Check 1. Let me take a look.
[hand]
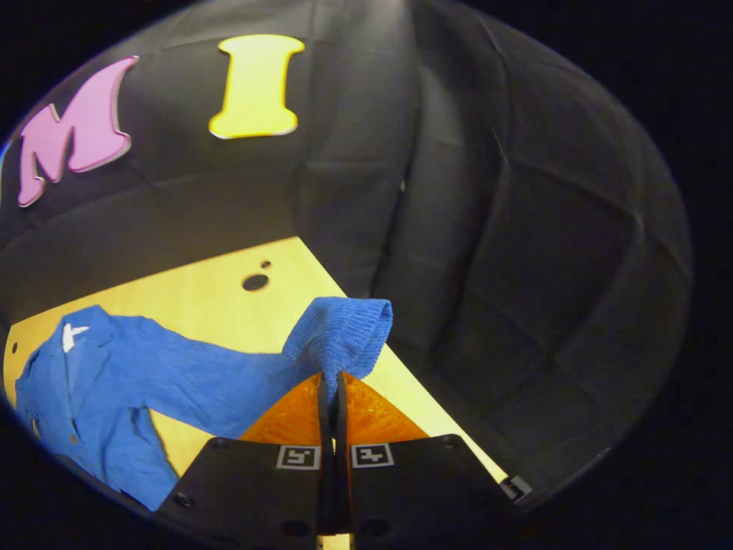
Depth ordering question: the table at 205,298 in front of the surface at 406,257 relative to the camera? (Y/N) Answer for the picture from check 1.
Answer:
Y
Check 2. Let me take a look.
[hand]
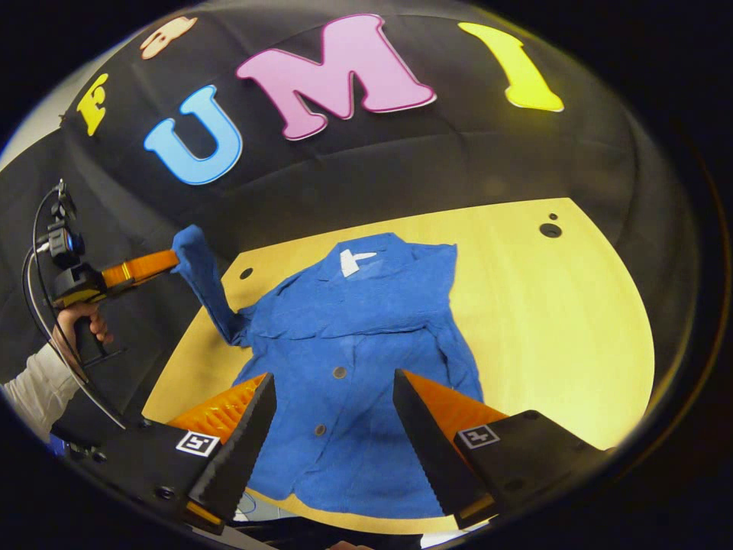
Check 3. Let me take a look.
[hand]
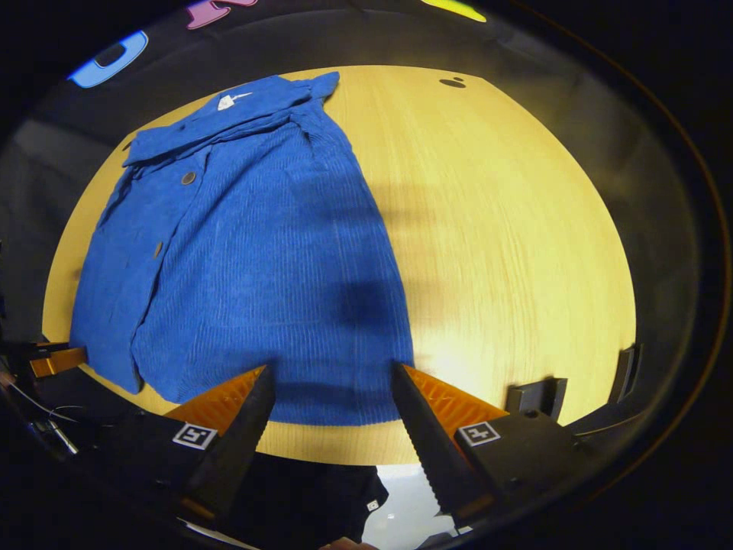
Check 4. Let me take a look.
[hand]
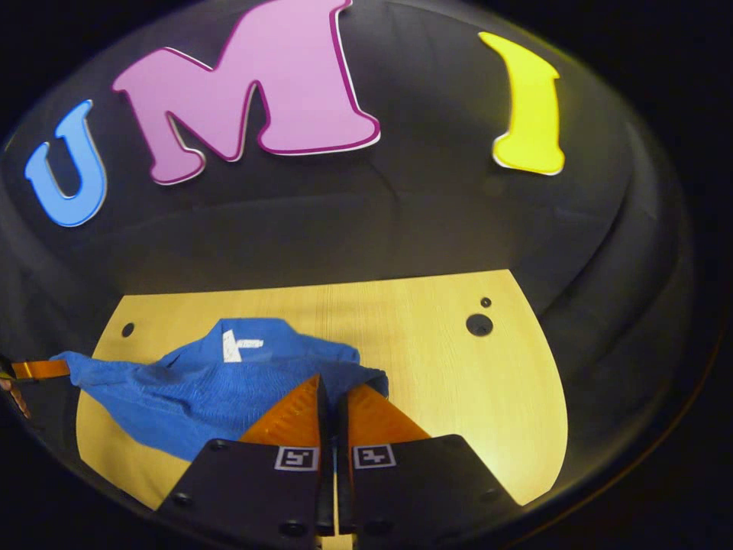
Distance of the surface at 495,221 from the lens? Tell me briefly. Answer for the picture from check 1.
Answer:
The camera is 0.520 m from the surface at 495,221.
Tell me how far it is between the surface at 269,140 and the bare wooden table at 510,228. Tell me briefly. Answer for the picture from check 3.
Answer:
It comes to 0.284 m.
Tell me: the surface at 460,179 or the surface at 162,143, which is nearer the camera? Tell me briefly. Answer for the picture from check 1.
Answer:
The surface at 162,143 is closer to the camera.
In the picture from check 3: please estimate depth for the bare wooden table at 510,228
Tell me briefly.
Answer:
Estimated at 0.191 m.
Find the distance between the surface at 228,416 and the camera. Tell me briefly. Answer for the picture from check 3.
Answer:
About 0.077 m.
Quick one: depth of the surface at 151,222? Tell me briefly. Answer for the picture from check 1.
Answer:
The surface at 151,222 sits about 0.356 m away.
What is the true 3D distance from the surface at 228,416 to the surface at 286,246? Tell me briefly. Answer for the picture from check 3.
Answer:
About 0.144 m, straight-line.
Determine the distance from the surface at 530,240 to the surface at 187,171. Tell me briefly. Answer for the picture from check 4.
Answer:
Looks like 0.662 m.
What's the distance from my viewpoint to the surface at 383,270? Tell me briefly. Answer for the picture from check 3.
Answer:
About 0.174 m.
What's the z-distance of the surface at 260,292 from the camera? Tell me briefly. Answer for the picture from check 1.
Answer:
It's about 0.422 m away.
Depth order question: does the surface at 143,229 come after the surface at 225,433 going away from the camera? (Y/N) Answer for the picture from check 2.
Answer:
Y
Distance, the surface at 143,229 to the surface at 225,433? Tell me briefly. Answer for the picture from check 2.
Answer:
That's roughly 0.977 m.
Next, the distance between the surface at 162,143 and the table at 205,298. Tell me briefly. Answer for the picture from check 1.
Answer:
My estimate is 0.362 m.
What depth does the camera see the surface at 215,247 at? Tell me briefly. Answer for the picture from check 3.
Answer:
Roughly 0.190 m.
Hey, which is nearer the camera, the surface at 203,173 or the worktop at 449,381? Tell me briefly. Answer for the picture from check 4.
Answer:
The surface at 203,173 is in front.
